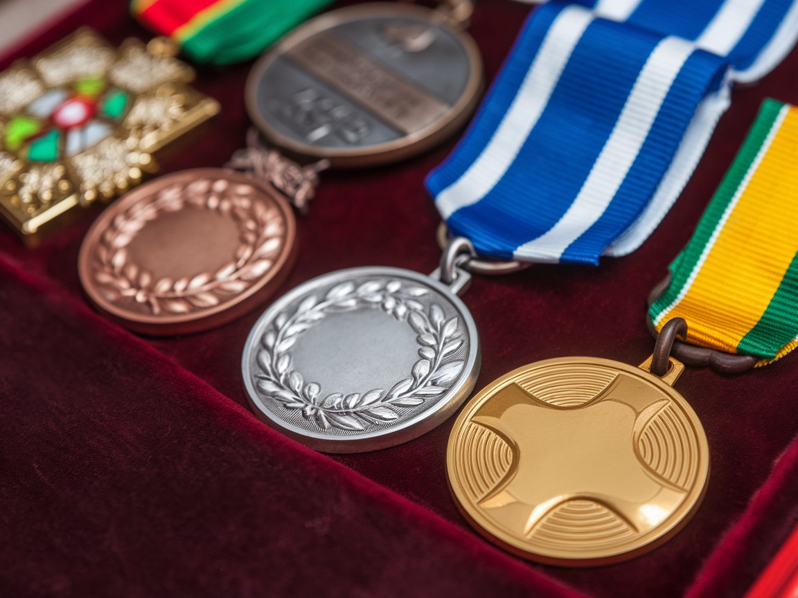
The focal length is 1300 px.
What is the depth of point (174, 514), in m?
0.176
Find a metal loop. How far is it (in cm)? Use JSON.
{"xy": [479, 262], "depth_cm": 20.5}
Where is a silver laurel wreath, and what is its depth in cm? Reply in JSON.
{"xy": [377, 399], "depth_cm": 18.7}
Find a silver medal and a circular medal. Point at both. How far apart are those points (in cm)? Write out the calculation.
Silver medal: pixel (361, 360), depth ≈ 19.2 cm
Circular medal: pixel (578, 462), depth ≈ 17.5 cm
Gap across the image ≈ 3.2 cm
Depth gap = 19.2 − 17.5 = 1.7 cm
Distance = √(gap across the image² + depth gap²) = √(3.2² + 1.7²) = 3.6 cm
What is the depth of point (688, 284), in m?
0.193
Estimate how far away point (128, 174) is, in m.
0.228
